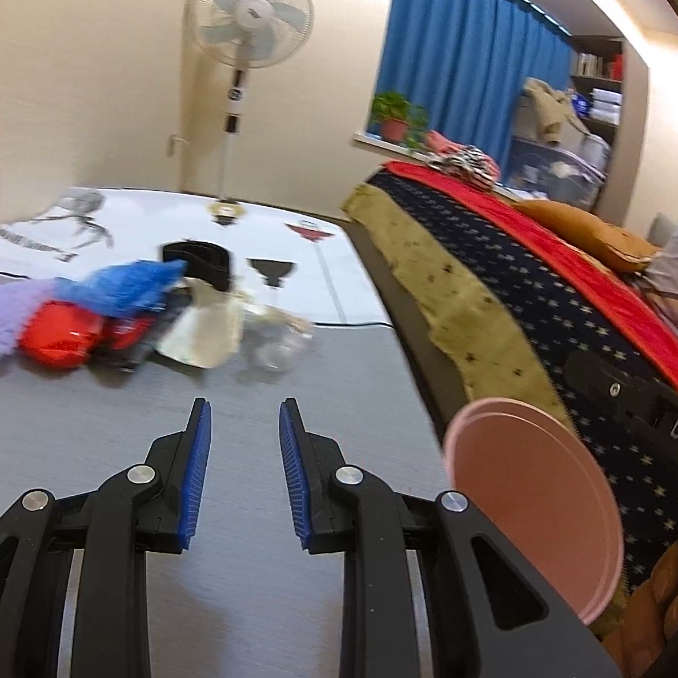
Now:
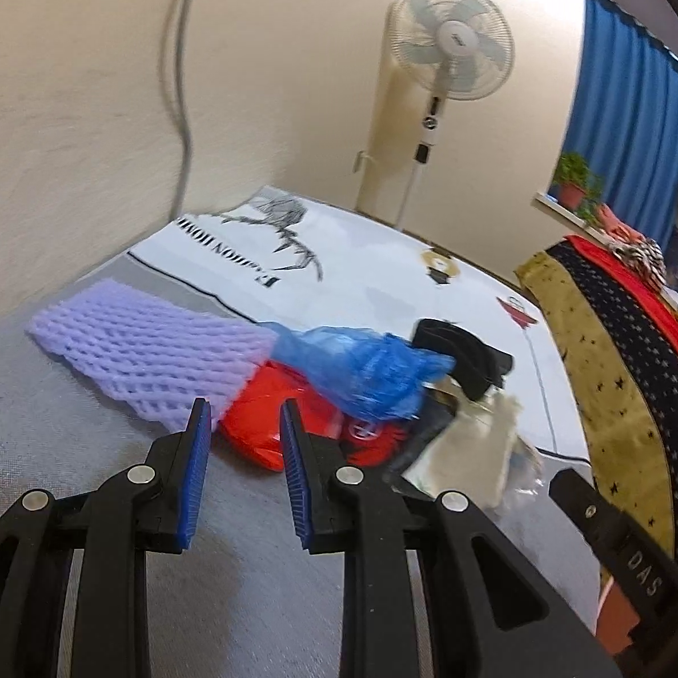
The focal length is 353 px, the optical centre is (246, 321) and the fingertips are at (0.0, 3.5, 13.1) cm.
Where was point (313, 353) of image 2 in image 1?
[81, 285]
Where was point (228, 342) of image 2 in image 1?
[22, 294]
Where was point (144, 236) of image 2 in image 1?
out of view
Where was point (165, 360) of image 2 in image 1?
out of view
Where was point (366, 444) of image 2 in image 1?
[125, 334]
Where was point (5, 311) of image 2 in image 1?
out of view
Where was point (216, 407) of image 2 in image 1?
[15, 332]
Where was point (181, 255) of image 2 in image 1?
out of view
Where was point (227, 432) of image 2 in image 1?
[24, 346]
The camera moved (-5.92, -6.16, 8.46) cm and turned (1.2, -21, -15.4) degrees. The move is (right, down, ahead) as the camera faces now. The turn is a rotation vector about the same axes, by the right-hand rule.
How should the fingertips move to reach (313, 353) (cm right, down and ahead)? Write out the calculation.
Match in image 1: (81, 285)
Lens distortion: too large to triangulate
Depth by eye ≈ 19.6 cm
Right of the camera = (x − centre x) × depth ÷ focal length = (313 − 246) × 19.6 ÷ 353 = 3.7 cm
Down from the camera = (y − centre y) × depth ÷ focal length = (353 − 321) × 19.6 ÷ 353 = 1.8 cm
Offset = (right, down, depth) − fingertips = (3.7, 1.8, 19.6) − (0.0, 3.5, 13.1) = (3.7, -1.7, 6.5) cm
If I closed now, would that point be between the fingertips? no
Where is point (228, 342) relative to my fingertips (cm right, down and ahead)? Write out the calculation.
Match in image 1: (22, 294)
Lens distortion: too large to triangulate
Depth by eye ≈ 19.7 cm
Right of the camera = (x − centre x) × depth ÷ focal length = (228 − 246) × 19.7 ÷ 353 = -1.0 cm
Down from the camera = (y − centre y) × depth ÷ focal length = (342 − 321) × 19.7 ÷ 353 = 1.2 cm
Offset = (right, down, depth) − fingertips = (-1.0, 1.2, 19.7) − (0.0, 3.5, 13.1) = (-1.0, -2.3, 6.6) cm
If I closed now, would that point be between the fingertips? no
